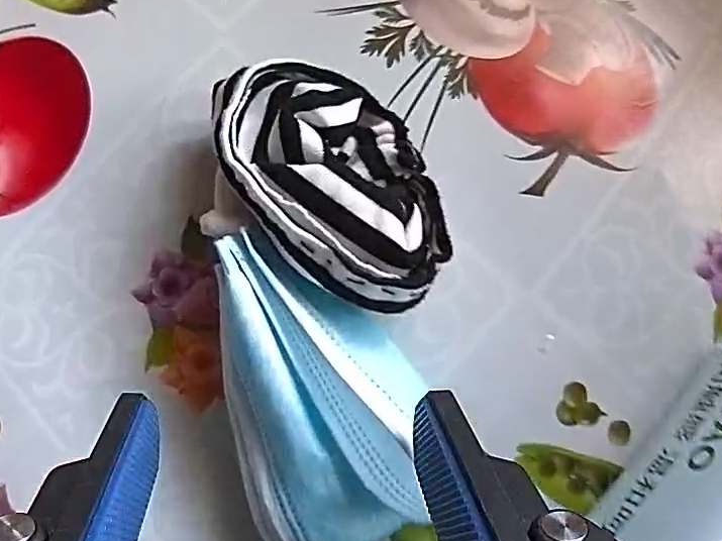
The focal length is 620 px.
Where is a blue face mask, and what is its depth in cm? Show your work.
Location: (324, 397)
Opposite edges: (228, 405), (421, 379)
Size in pixels = √((421 - 228)² + (405 - 379)²) = 195 px
True size ≈ 4.8 cm
Depth = focal length × true size / size in pixels = 620 × 4.8 / 195 = 15.3 cm
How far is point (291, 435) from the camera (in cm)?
14.2
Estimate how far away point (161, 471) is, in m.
0.167
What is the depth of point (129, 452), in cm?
10.0
